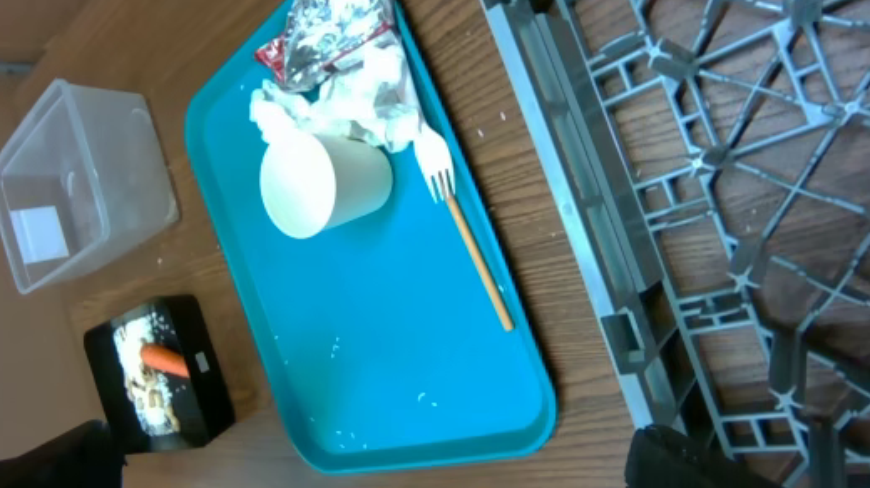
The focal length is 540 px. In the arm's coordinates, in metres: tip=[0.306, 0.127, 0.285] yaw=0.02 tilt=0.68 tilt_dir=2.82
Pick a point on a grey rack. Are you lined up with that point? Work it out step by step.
Grey rack: at (621, 208)
Spot straight below the gripper: (670, 231)
Offset right in the image ≈ -0.020 m
Offset up in the image ≈ 0.016 m
Image right, in the arm's axes = (cos(yaw), sin(yaw)) = (cos(0.02), sin(0.02)) = (1.000, 0.020)
Image up, in the arm's axes = (-sin(yaw), cos(yaw)) = (-0.020, 1.000)
Move = offset right * image right + offset up * image up = -0.020 * (1.000, 0.020) + 0.016 * (-0.020, 1.000) = (-0.020, 0.016) m
Goal = tip + move = (0.306, 0.127) + (-0.020, 0.016) = (0.286, 0.143) m
Distance to move = sqrt((-0.020)^2 + 0.016^2) = 0.026 m
Lined up (within 0.02 m)? 0.026 >= 0.02, so no
